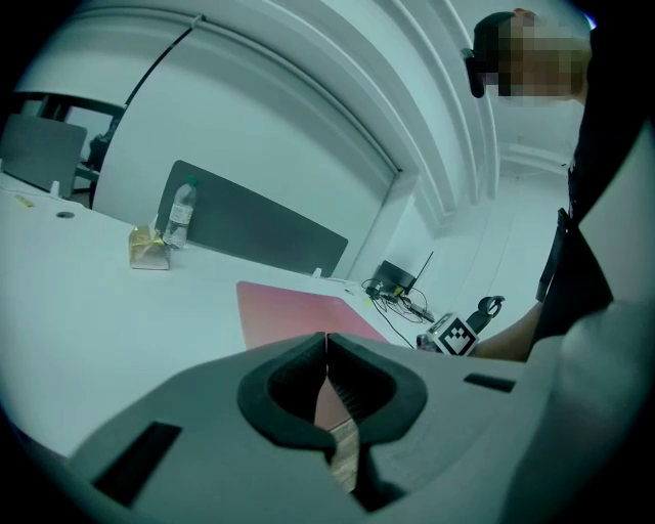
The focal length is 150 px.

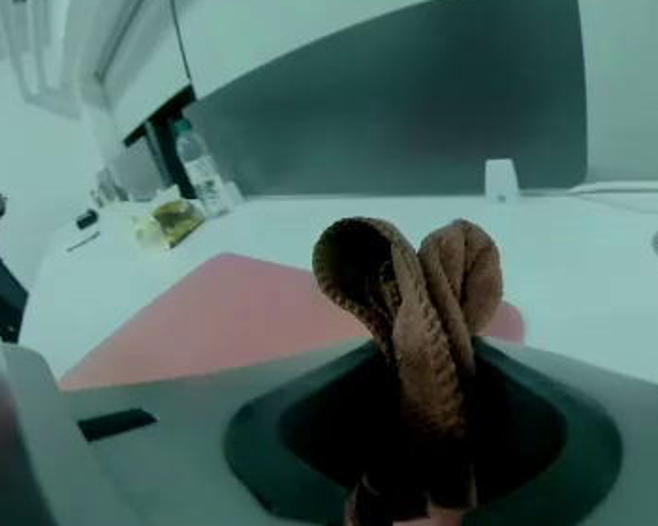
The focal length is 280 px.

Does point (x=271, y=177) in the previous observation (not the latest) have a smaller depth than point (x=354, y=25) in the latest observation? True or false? False
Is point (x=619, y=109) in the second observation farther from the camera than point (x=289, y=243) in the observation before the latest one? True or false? False
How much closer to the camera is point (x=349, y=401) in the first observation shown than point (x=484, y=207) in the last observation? 0.228 m
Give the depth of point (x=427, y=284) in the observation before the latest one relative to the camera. 1.752 m
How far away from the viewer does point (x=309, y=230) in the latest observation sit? 0.434 m
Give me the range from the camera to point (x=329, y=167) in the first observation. 0.879 m
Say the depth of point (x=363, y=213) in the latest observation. 0.418 m
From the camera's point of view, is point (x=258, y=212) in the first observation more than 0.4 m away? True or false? True
